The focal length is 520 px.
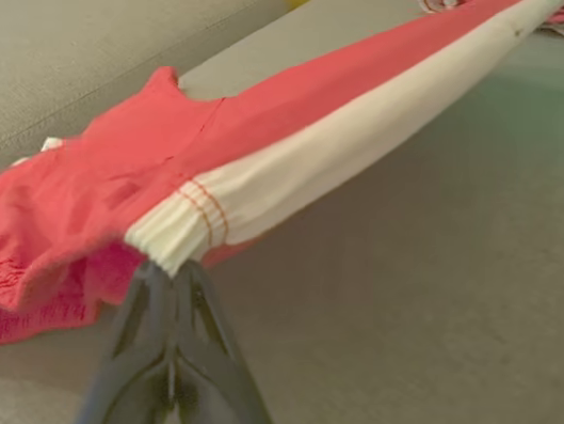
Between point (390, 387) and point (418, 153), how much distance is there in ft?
0.478

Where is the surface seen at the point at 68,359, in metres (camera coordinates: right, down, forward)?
(-0.089, 0.063, 0.206)

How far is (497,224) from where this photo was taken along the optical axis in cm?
26.1

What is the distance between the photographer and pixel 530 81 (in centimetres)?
36.2

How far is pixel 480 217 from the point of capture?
26.4 cm

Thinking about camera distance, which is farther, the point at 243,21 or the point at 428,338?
the point at 243,21

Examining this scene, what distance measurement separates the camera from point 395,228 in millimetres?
259

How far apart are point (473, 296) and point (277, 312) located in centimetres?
7.8

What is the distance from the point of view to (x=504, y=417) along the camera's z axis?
0.191m

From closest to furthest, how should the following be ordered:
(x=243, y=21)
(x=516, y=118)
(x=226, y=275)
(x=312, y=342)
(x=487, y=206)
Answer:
(x=312, y=342) < (x=226, y=275) < (x=487, y=206) < (x=516, y=118) < (x=243, y=21)

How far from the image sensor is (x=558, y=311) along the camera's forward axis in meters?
0.225

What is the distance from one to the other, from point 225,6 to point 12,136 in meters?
0.325

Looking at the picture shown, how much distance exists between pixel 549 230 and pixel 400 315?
85mm

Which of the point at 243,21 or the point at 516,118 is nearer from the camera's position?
the point at 516,118

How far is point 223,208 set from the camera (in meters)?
0.107

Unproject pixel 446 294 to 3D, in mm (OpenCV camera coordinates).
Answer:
(65, 34, 230)

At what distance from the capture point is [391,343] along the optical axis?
211 mm

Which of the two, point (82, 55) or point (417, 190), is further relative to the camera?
point (82, 55)

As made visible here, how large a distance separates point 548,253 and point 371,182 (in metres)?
0.084

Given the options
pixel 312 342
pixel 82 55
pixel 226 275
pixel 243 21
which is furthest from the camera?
pixel 243 21

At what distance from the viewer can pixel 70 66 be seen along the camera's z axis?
53.5 cm

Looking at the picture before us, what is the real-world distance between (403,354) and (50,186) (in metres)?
0.194

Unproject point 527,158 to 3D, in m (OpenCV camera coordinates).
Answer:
(0.123, -0.027, 0.298)
